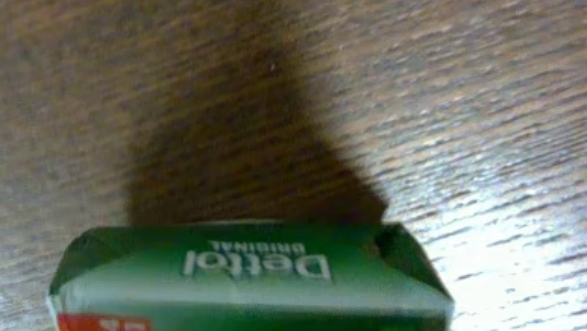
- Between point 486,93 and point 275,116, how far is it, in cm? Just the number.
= 3.4
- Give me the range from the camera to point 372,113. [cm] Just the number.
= 8.3
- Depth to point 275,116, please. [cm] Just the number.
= 8.1
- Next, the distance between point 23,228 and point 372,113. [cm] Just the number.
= 6.5
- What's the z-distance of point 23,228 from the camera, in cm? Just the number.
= 8.5
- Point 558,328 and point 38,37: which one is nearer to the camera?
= point 38,37
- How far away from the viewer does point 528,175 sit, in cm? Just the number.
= 8.8
